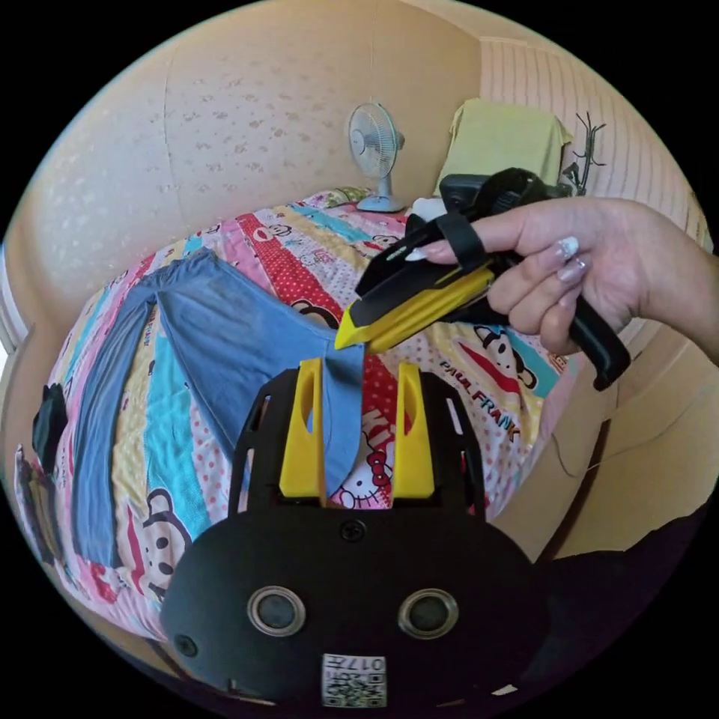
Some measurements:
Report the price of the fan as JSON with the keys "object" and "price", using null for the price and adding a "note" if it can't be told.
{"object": "fan", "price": null, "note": "The price can't be told from the photo."}
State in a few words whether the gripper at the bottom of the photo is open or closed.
Open
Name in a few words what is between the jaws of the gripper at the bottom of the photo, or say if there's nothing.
The end of a blue trouser leg
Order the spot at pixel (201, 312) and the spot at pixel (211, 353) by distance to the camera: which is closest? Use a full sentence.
When the spot at pixel (201, 312) and the spot at pixel (211, 353) are compared by distance to the camera, the closer is the spot at pixel (211, 353).
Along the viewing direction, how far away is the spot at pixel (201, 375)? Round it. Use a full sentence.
Measured from the camera, the spot at pixel (201, 375) is 32 cm away.
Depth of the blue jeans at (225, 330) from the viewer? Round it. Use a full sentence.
In camera coordinates, the blue jeans at (225, 330) has a depth of 40 cm.
